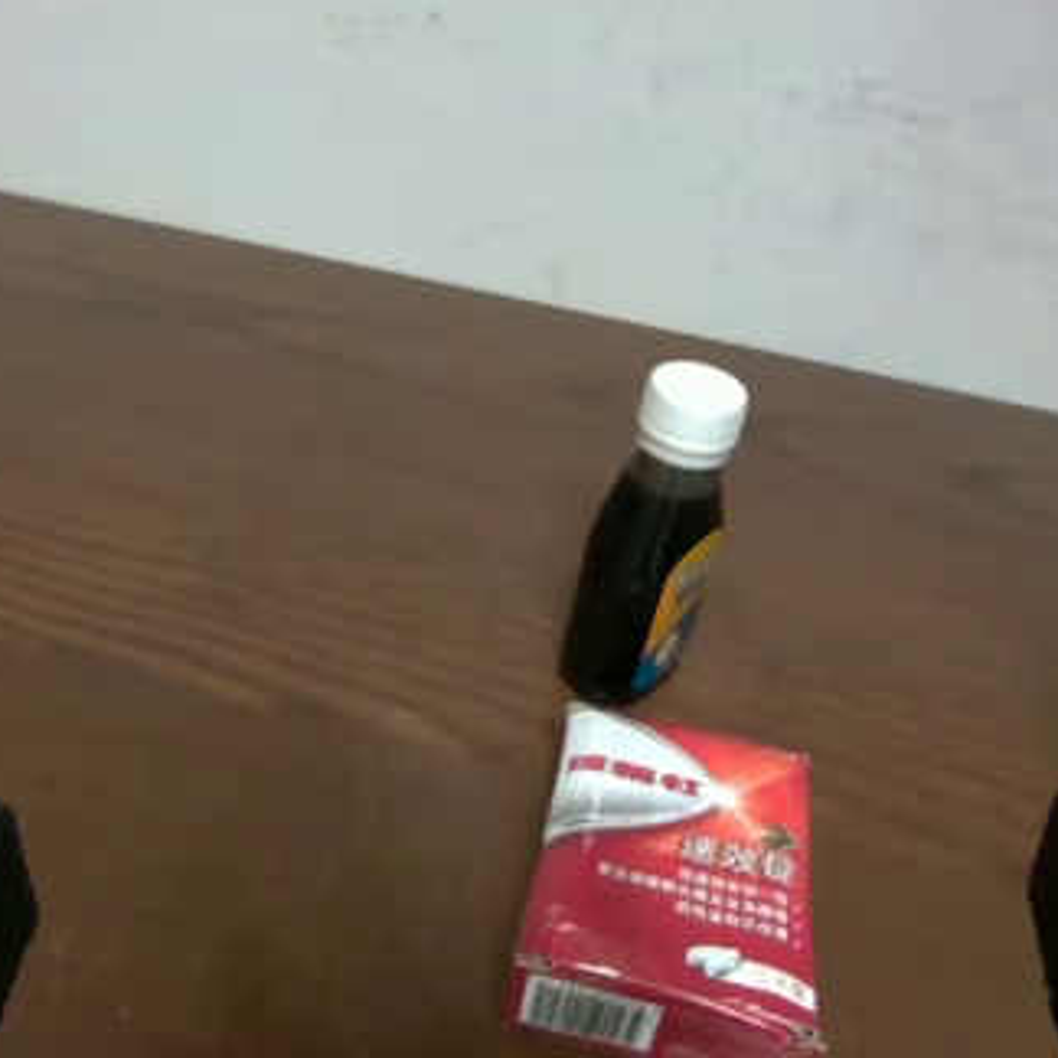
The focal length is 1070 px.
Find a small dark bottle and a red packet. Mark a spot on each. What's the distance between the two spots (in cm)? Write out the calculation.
Small dark bottle: pixel (654, 537), depth ≈ 32.0 cm
Red packet: pixel (664, 955), depth ≈ 23.6 cm
Difference across the image ≈ 8.9 cm
Depth difference = 32.0 - 23.6 = 8.4 cm
Total distance = sqrt(difference across the image^2 + depth difference^2) = sqrt(8.9^2 + 8.4^2) = 12.2 cm
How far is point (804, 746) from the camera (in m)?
0.348
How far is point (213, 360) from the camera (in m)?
0.506
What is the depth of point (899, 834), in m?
0.323
